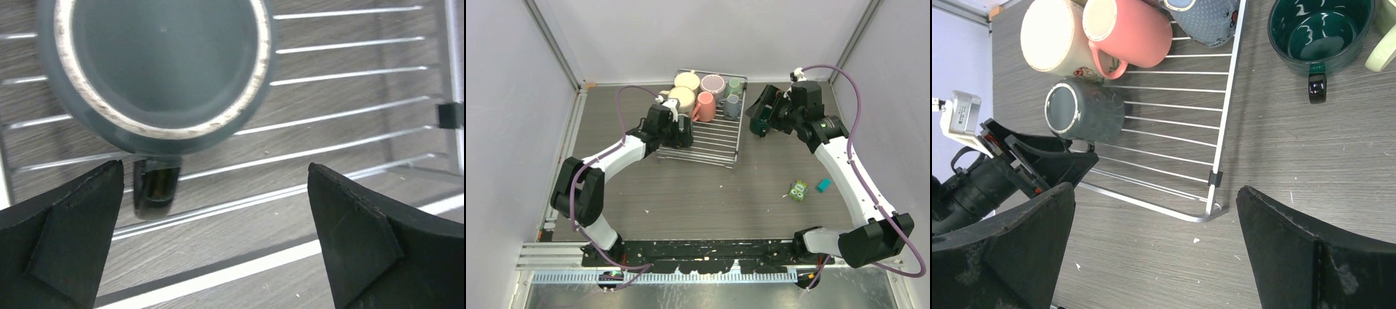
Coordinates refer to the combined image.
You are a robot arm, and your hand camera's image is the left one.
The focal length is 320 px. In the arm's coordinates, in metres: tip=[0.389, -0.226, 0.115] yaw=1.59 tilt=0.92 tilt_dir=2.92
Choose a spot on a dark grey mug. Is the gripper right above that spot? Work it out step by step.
Dark grey mug: at (161, 41)
Going straight down, the gripper lands at: (178, 156)
Offset right in the image: about -0.029 m
Offset up in the image: about 0.049 m
Image right, in the arm's axes = (cos(yaw), sin(yaw)) = (cos(1.59), sin(1.59)) = (-0.019, 1.000)
Image up, in the arm's axes = (-sin(yaw), cos(yaw)) = (-1.000, -0.019)
Move = offset right * image right + offset up * image up = -0.029 * (-0.019, 1.000) + 0.049 * (-1.000, -0.019) = (-0.048, -0.030) m
New position = tip + move = (0.389, -0.226) + (-0.048, -0.030) = (0.341, -0.256) m
Distance to move = sqrt((-0.048)^2 + (-0.030)^2) = 0.057 m
Lined up (within 0.02 m)? 0.057 >= 0.02, so no
